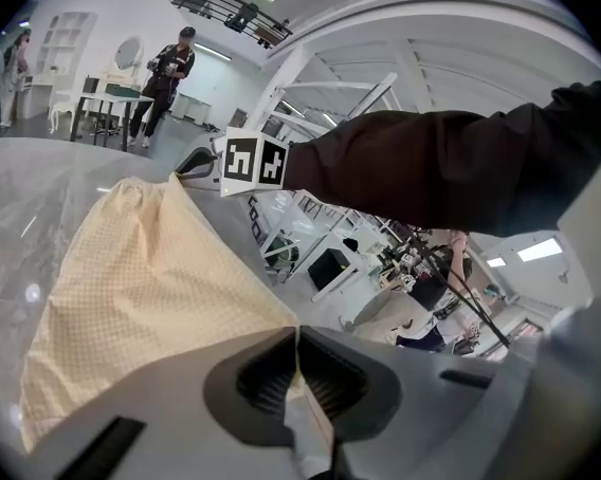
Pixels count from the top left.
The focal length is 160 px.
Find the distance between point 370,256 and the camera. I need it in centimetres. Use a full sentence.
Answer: From the lens, point 370,256 is about 174.4 centimetres away.
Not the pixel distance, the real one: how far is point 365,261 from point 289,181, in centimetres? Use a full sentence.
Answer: The vector from point 365,261 to point 289,181 has a length of 153.8 centimetres.
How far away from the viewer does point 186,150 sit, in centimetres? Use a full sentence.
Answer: The distance between the lens and point 186,150 is 21.1 centimetres.
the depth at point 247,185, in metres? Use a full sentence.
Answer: Point 247,185 lies at roughly 0.186 metres from the camera.
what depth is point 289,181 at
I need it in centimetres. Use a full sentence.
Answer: Seen from the camera, point 289,181 lies at a depth of 26.2 centimetres.
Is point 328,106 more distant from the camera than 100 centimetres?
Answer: Yes.
